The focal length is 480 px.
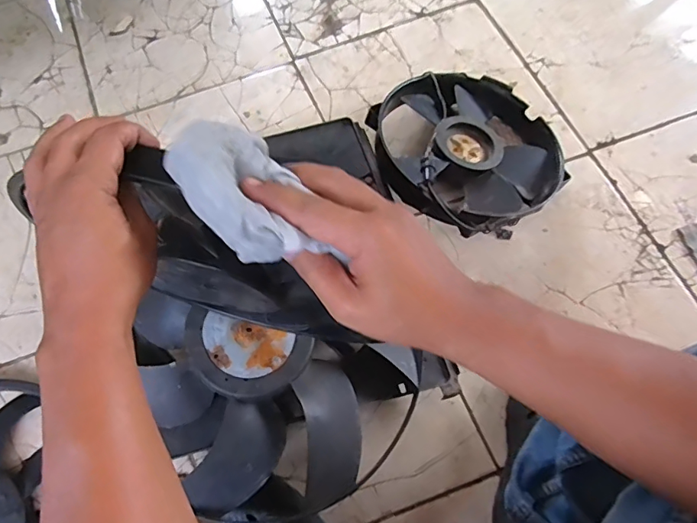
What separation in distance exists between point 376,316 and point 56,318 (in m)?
0.18

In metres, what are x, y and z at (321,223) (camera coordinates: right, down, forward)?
(-0.017, -0.021, 0.271)

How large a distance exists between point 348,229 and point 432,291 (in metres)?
0.06

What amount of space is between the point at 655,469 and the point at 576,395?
0.168 ft

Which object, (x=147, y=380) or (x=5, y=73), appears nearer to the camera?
(x=147, y=380)

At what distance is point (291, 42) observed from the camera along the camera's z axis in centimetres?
94.8

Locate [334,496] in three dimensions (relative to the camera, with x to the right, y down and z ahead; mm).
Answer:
(-21, 298, 599)

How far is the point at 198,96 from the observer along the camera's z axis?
881mm

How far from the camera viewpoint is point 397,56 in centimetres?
95.6

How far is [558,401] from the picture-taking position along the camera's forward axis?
29.3 cm

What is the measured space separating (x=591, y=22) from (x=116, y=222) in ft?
3.42

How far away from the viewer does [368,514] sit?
652 millimetres

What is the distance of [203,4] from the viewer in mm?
962

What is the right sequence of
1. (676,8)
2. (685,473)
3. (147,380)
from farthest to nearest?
(676,8) → (147,380) → (685,473)

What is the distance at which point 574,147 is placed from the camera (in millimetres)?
908

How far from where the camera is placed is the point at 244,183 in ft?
0.91

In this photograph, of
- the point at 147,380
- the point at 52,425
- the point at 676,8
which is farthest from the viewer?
the point at 676,8

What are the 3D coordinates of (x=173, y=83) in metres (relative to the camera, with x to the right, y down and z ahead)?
(-0.342, -0.344, 0.885)

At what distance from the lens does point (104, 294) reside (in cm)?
24.8

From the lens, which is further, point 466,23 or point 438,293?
point 466,23

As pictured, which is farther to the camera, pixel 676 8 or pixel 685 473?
pixel 676 8

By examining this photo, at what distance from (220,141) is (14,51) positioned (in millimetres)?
889

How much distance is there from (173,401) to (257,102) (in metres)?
0.57
